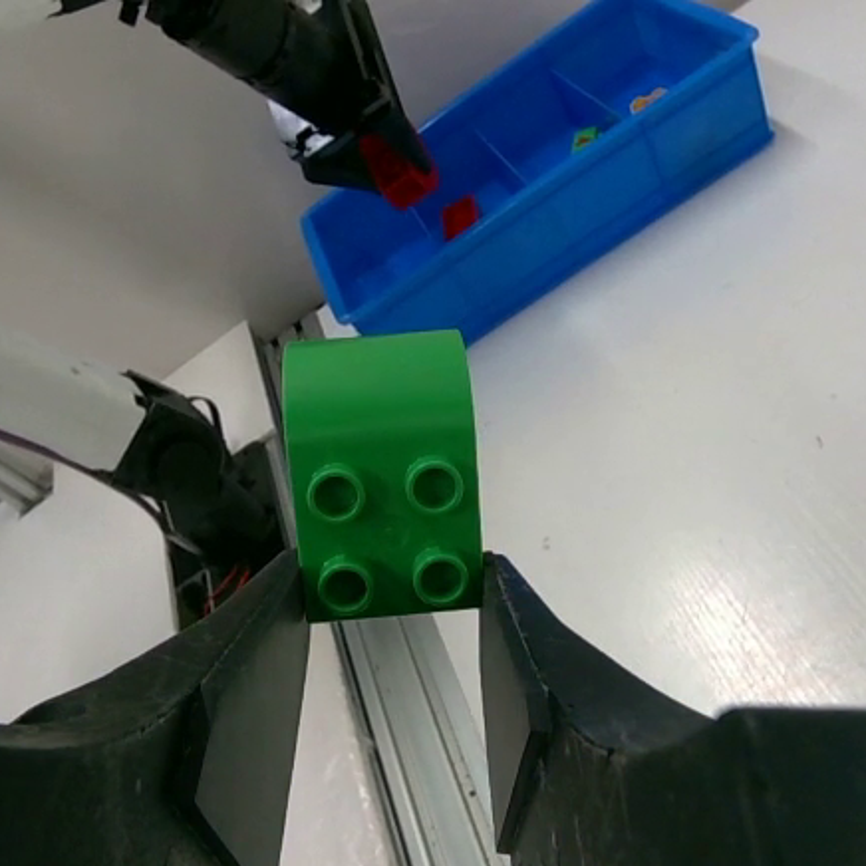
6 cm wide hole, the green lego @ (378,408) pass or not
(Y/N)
Y
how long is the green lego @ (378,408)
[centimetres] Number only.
4.8
